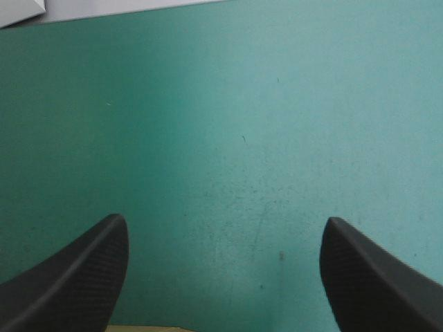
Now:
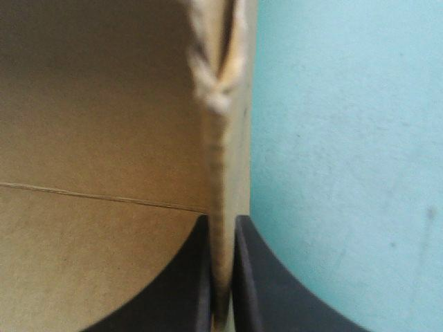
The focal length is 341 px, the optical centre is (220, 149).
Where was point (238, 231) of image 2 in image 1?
on the gripper
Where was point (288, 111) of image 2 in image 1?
[174, 196]
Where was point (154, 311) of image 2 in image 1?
on the gripper
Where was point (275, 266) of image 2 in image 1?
on the gripper
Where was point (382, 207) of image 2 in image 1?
[250, 259]
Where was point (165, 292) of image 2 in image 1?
on the gripper
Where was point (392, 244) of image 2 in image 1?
[260, 285]
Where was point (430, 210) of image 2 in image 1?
[280, 254]
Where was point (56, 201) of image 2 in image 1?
out of view
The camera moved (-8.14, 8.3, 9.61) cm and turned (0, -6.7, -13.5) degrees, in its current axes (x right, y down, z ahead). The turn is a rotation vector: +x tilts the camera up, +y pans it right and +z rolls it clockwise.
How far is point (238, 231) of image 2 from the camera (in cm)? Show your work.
Match in image 1: it moves with the camera, so can't triangulate
Depth by eye: about 10.5 cm
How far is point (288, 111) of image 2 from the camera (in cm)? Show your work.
Match in image 1: (174, 196)
Lens distortion: small
Without the rotation = (174, 196) rotated by (0, 6.7, 13.5) degrees = (204, 188)
Disparity in x = 204 - 288 = -84 px
Pixels from centre = 204 - 220 = -16 px
Depth = (focal length * move right - pixels from centre * move ahead) / disparity = (341 * (-8.14) - (-16) * 9.61) / (-84) = (-2775.74 - (-153.76)) / (-84) = -2621.98 / (-84) = 31.2 cm
